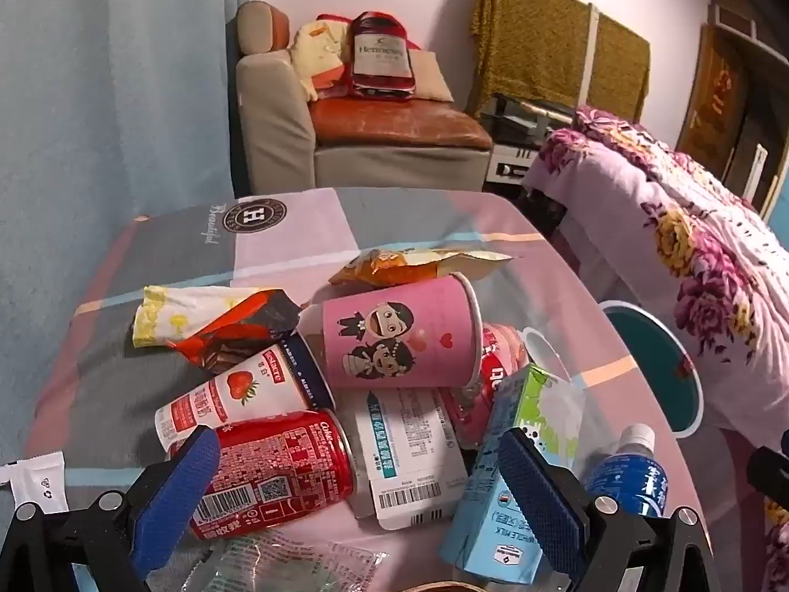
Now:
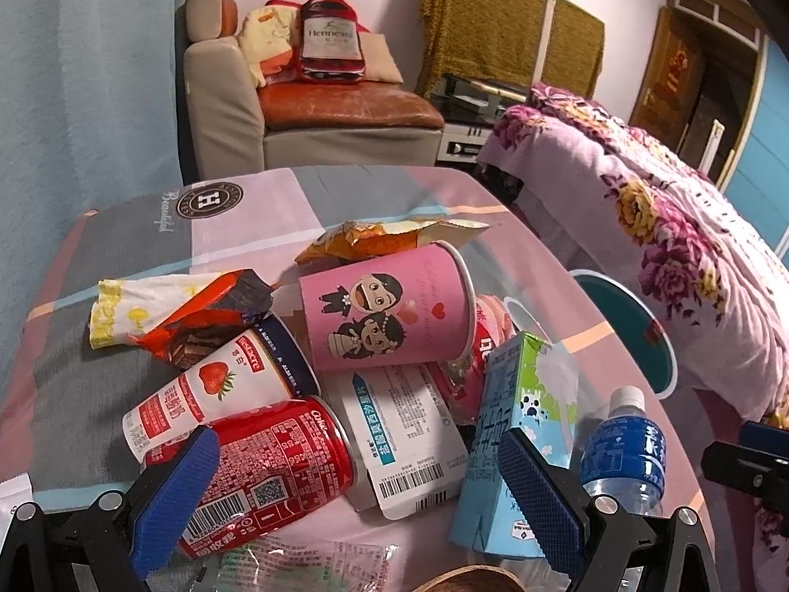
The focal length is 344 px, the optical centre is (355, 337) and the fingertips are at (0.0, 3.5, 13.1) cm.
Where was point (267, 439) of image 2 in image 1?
[277, 443]
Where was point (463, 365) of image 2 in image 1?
[474, 392]
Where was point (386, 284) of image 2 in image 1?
[399, 313]
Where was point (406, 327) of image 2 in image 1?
[415, 353]
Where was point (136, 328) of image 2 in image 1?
[176, 332]
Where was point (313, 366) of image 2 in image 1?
[329, 383]
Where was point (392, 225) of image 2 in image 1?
[414, 255]
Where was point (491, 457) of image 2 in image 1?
[485, 482]
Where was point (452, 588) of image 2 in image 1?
out of view
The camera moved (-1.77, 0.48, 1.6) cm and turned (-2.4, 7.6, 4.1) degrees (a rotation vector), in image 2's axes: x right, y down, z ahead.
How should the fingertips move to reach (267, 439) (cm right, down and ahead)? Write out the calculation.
Match in image 1: (277, 443)
Lens distortion: small
With the camera's turn undone = (277, 443) rotated by (2.4, -7.6, -4.1) degrees = (236, 438)
Parallax in x = 236 - 267 = -31 px
Pixels from centre = 236 - 355 = -119 px
Depth = (focal length * move right - pixels from centre * move ahead) / parallax = (344 * (-1.77) - (-119) * 1.6) / (-31) = (-608.88 - (-190.4)) / (-31) = -418.48 / (-31) = 13.5 cm
Right of the camera ≈ -3.7 cm
Down from the camera ≈ 4.2 cm
Offset = (right, down, depth) - fingertips = (-3.7, 4.2, 13.5) - (0.0, 3.5, 13.1) = (-3.7, 0.7, 0.4) cm
Between the fingers? maybe
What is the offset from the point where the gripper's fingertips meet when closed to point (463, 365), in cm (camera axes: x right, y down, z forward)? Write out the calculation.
Match in image 1: (474, 392)
Lens distortion: small
With the camera's turn undone = (474, 392) rotated by (2.4, -7.6, -4.1) degrees = (427, 369)
Parallax in x = 427 - 463 = -36 px
Pixels from centre = 427 - 355 = 72 px
Depth = (focal length * move right - pixels from centre * move ahead) / parallax = (344 * (-1.77) - 72 * 1.6) / (-36) = (-608.88 - 115.2) / (-36) = -724.08 / (-36) = 20.1 cm
Right of the camera ≈ 6.6 cm
Down from the camera ≈ 1.7 cm
Offset = (right, down, depth) - fingertips = (6.6, 1.7, 20.1) - (0.0, 3.5, 13.1) = (6.6, -1.8, 7.0) cm
Between the fingers? no
